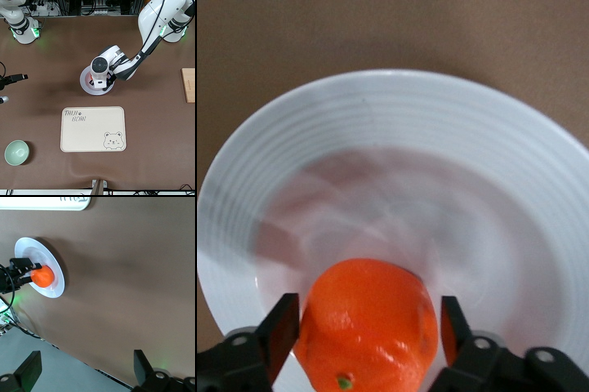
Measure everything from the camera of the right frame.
**Question:** For this image, determine the depth of the plate located at [534, 180]. Tell me briefly.
**Answer:** It's about 12.5 cm away.

**Question:** As viewed from the wrist camera, by how much is the plate located at [534, 180] above or below the gripper's line? Tell me briefly.
**Answer:** Just 7.3 cm up.

**Question:** distance left right from fingers to the plate located at [534, 180]? Tell me briefly.
**Answer:** Just about 6.8 cm right.

